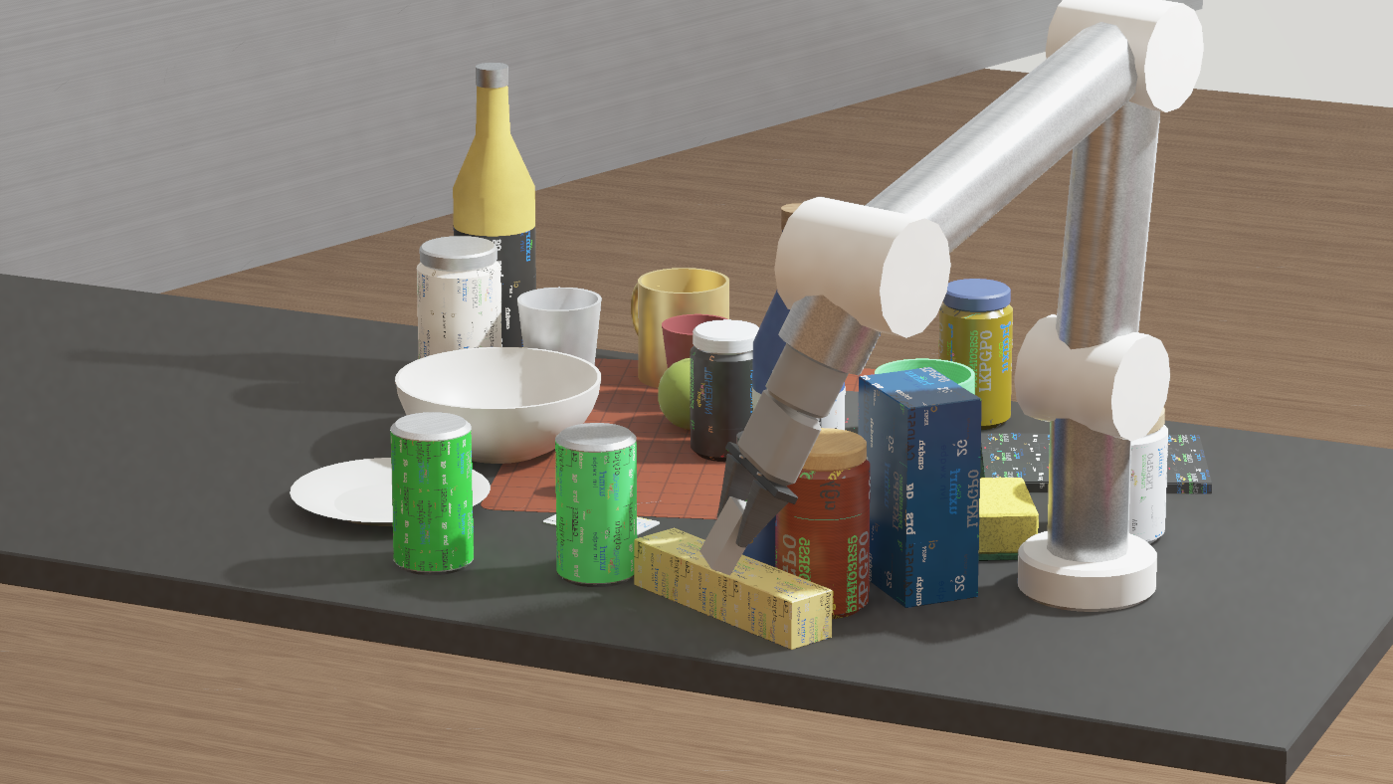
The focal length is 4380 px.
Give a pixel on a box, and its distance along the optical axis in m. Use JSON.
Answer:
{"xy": [922, 485], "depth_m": 3.493}

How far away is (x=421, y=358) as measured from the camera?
393.7cm

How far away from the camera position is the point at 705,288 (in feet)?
13.51

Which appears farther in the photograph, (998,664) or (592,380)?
(592,380)

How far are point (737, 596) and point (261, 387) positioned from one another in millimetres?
771

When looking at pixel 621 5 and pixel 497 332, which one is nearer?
pixel 497 332

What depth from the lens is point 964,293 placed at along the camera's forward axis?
3926mm

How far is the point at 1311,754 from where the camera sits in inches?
205.26

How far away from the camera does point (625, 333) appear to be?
6858mm

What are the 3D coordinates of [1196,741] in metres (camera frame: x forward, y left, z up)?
(3.263, -0.373, -0.261)

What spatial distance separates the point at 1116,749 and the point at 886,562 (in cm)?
32.7

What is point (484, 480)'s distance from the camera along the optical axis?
3775 millimetres

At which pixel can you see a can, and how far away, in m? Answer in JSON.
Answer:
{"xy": [596, 503], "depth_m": 3.541}

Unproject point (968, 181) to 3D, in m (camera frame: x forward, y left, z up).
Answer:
(3.187, -0.198, 0.153)

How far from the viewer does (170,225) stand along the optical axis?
7.06 metres

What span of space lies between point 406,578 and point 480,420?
0.26 metres

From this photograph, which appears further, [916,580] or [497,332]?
[497,332]

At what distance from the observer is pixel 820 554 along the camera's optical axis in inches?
136.71

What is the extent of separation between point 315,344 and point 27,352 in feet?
0.90
